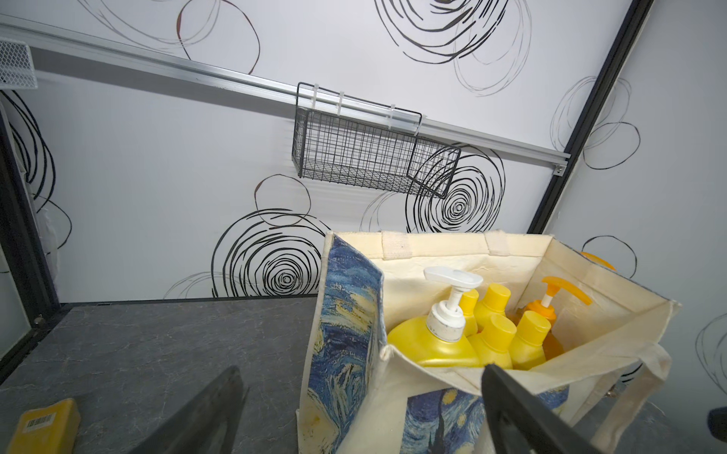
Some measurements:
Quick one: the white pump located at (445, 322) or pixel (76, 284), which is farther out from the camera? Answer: pixel (76, 284)
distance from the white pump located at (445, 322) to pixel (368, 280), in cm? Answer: 9.3
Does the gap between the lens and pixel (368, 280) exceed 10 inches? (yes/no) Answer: no
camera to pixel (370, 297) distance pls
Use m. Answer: 0.216
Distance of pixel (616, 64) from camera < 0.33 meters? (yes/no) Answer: no
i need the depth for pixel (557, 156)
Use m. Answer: 0.717
